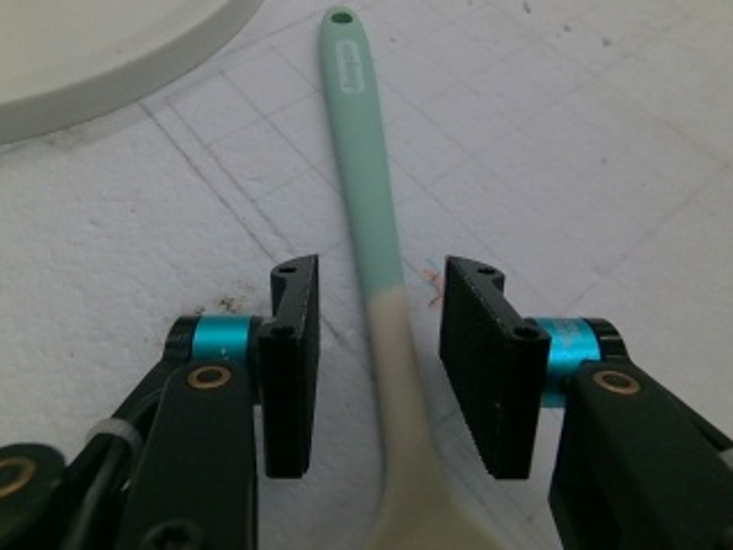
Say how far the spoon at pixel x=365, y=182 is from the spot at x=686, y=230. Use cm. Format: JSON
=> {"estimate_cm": 9}
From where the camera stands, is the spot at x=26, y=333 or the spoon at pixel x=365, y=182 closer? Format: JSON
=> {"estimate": "spot at x=26, y=333"}
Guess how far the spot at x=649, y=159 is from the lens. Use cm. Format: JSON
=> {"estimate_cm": 15}
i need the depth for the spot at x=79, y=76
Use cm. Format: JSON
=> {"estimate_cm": 13}
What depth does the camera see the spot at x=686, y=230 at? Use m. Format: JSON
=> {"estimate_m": 0.14}
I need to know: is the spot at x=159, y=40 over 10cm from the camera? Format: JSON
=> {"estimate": true}
